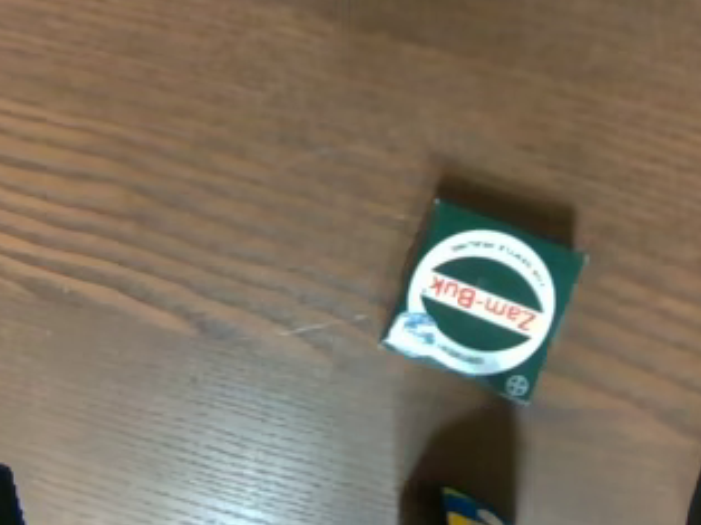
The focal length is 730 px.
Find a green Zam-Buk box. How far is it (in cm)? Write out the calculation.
Pixel: (490, 287)
Endpoints: (453, 371), (512, 228)
Size in the image = √((512 − 453)² + (371 − 228)²) = 155 px
Physical size ≈ 6.0 cm
Distance from the camera = focal length × physical size ÷ size in the image = 730 × 6.0 ÷ 155 = 28.3 cm
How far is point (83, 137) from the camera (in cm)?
31.7
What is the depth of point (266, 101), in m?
0.312
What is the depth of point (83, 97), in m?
0.316
